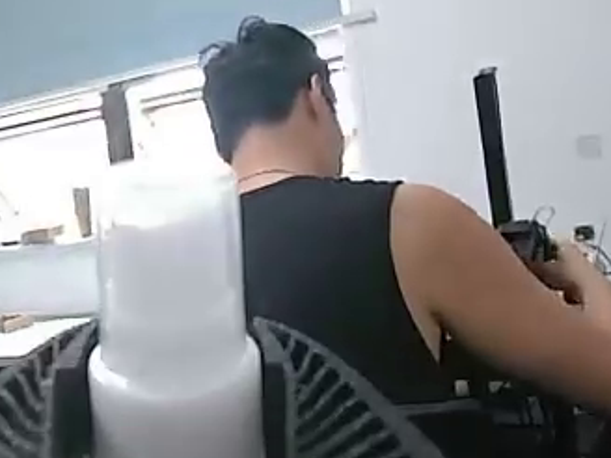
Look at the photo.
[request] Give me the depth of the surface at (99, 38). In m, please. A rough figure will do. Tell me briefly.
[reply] I'd say 2.7 metres.
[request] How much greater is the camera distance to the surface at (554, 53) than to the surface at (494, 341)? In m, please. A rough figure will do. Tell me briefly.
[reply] 1.3 metres, approximately.
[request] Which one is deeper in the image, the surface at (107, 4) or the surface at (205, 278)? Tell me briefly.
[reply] The surface at (107, 4).
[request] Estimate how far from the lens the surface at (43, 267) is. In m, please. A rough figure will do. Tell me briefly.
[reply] 2.8 metres from the camera.
